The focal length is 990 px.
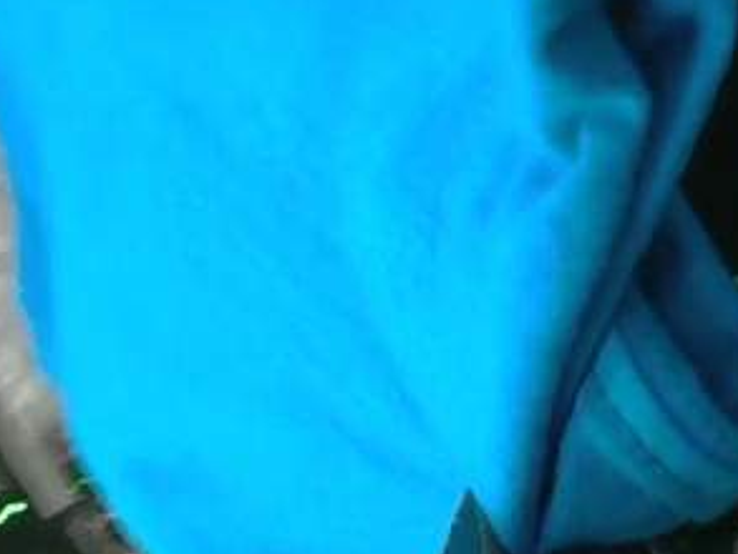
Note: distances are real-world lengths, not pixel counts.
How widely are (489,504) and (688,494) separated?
24mm

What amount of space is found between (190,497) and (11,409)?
0.404 meters

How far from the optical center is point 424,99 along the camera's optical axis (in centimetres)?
11.9

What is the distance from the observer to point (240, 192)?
17.3cm

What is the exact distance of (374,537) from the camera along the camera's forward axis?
171mm

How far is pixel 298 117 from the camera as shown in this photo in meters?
0.149

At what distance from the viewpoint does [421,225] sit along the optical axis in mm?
125

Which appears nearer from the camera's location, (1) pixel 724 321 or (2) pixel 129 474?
(1) pixel 724 321

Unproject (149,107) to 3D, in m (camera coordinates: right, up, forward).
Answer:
(-0.039, 0.030, 0.193)

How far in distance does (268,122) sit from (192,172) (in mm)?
32

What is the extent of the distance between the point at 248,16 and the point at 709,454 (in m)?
0.093

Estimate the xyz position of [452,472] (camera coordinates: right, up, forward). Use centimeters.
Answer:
(1.2, -2.8, 14.1)

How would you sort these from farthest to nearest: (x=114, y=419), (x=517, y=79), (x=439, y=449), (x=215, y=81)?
(x=114, y=419) > (x=215, y=81) > (x=439, y=449) > (x=517, y=79)

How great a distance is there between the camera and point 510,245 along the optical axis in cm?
10.8

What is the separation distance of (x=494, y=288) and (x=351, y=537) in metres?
0.083

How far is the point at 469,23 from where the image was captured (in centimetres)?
10.7

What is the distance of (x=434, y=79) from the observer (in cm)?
11.7

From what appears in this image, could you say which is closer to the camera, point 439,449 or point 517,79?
point 517,79

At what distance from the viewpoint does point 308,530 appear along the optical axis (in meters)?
0.192

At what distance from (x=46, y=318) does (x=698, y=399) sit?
220 mm

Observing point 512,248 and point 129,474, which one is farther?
point 129,474

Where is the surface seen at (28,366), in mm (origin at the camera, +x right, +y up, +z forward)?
(-164, -45, 514)

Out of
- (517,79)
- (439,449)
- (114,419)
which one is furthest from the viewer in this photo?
(114,419)
